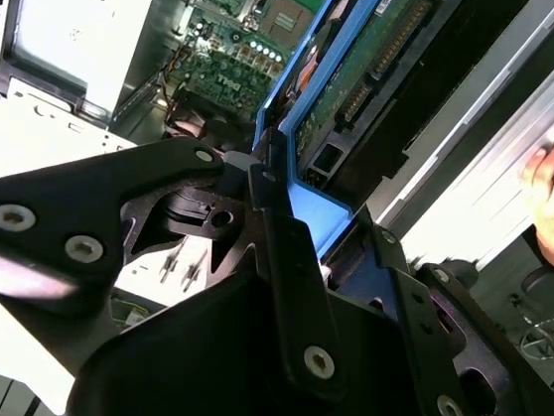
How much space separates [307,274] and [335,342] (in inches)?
0.65

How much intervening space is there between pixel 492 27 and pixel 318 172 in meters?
0.066

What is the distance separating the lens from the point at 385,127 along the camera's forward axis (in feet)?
0.406

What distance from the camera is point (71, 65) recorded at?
279 millimetres

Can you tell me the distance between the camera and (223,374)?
0.065m

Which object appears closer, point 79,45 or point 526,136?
point 79,45

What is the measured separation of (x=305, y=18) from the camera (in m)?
0.386

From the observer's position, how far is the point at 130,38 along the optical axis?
26.9cm

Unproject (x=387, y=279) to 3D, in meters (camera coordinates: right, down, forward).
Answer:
(0.030, 0.019, 0.105)

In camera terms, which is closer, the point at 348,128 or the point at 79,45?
the point at 348,128

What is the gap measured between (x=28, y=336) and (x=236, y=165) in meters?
0.074

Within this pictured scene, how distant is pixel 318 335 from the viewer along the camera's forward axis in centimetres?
7.2

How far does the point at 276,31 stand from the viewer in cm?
39.2

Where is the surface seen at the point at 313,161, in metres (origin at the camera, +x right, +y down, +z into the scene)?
(0.012, -0.016, 0.134)

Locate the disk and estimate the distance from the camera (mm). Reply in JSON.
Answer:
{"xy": [358, 80], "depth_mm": 122}

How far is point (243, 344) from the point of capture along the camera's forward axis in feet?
0.234

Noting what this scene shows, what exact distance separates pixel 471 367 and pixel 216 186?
8.3 cm
